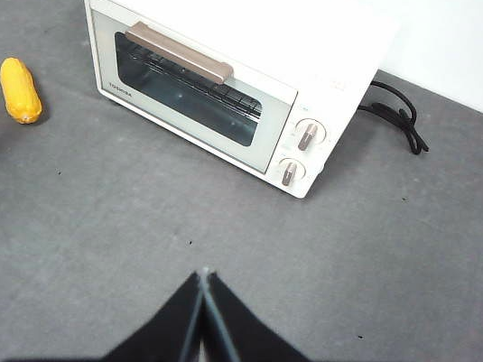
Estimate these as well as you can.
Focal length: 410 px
How wide is the corn at (20, 89), for grasping purposes (centimeters)? Answer in JSON. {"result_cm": 4.9}
Give an estimate of the distance between the table at (109, 231) and the corn at (20, 89). Use centimeters. Answer in JSON. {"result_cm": 26.5}
Distance of the corn at (20, 89) from the lens (centimeters)? Answer in JSON. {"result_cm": 61.6}
Where along the depth axis is the table at (109, 231), counting from the camera (centimeters)? Answer in JSON. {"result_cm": 55.1}
